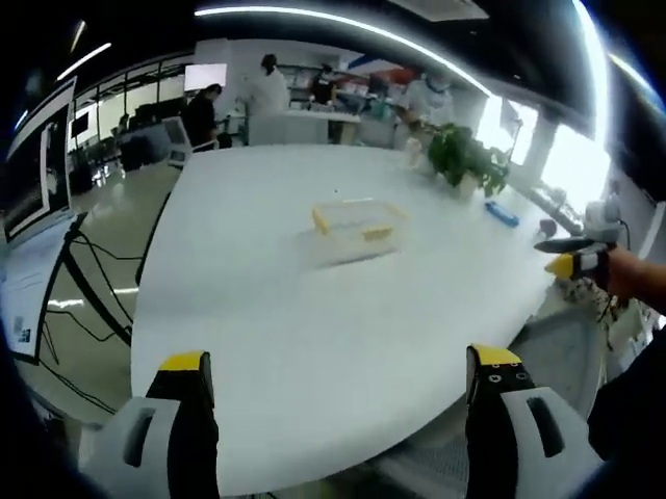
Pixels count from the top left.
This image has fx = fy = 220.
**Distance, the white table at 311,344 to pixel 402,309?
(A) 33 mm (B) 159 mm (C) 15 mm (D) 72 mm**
B

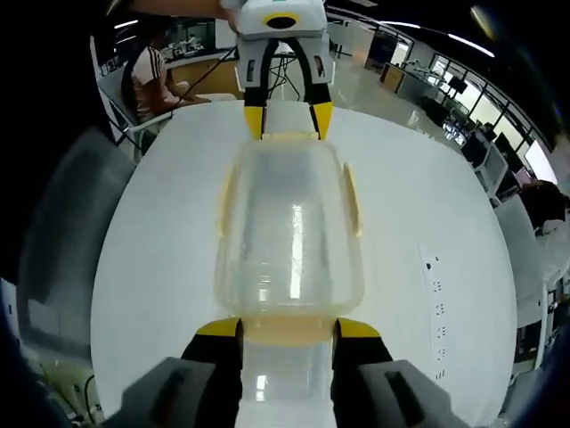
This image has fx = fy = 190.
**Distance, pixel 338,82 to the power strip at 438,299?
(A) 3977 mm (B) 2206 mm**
A

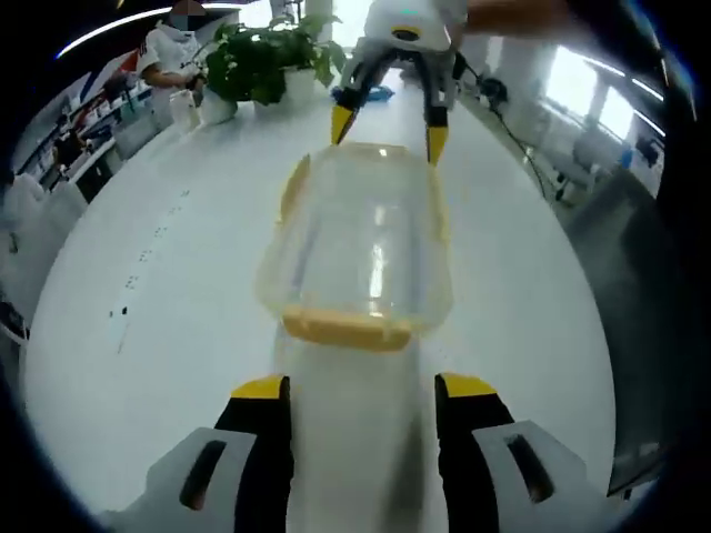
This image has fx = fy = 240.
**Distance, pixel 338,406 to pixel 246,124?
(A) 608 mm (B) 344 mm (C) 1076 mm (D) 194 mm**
A

